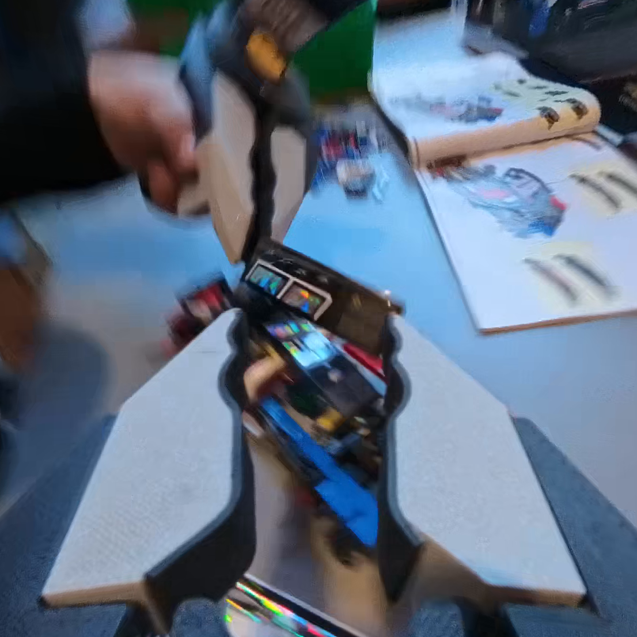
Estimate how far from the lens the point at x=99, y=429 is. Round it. Roughly 9 cm from the viewpoint.
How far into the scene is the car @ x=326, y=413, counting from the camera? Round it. It's roughly 24 cm from the lens.
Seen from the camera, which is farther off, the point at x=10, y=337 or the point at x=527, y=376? The more distant is the point at x=10, y=337.
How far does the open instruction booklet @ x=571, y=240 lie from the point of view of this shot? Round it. The depth is 40 cm.
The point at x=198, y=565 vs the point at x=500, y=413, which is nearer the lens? Closer: the point at x=198, y=565
